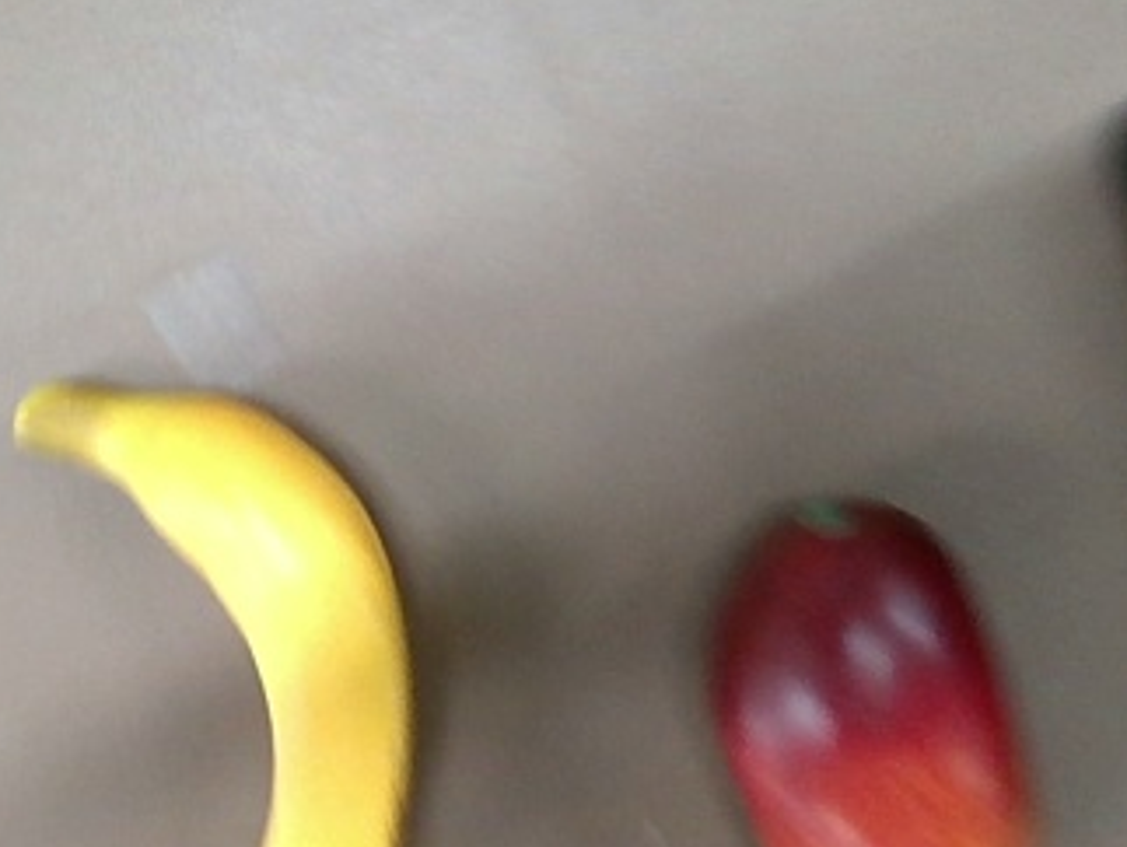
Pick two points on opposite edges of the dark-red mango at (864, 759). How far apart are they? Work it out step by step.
True size ≈ 6.2 cm
Endpoints: (738, 802), (1014, 710)
Size in pixels = √((1014 - 738)² + (802 - 710)²) = 291 px
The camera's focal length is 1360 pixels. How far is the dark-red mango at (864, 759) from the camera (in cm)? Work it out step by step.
Depth = focal length · true size / size in pixels = 1360 · 6.2 / 291 = 29.0 cm
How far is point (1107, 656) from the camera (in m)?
0.335
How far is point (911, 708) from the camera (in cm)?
28.3
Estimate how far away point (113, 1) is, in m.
0.302
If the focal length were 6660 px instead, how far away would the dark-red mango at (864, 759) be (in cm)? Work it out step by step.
Depth = focal length · true size / size in pixels = 6660 · 6.2 / 291 = 141.9 cm
